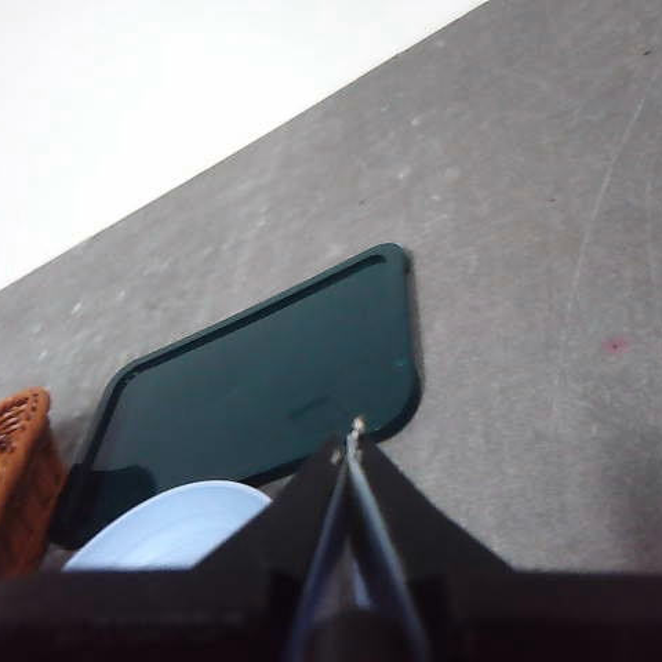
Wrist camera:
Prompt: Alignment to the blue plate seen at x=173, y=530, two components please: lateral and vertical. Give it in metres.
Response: left: 0.091 m, down: 0.142 m

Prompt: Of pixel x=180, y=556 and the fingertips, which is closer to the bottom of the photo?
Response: pixel x=180, y=556

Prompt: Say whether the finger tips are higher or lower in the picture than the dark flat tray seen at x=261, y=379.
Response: lower

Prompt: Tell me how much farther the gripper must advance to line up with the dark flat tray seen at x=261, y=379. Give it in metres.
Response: 0.250 m

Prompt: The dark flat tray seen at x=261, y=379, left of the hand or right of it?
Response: left

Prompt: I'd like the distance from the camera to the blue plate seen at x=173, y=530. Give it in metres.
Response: 0.323 m

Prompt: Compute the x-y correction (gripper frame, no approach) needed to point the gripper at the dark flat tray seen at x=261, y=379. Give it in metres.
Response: left: 0.055 m, down: 0.100 m

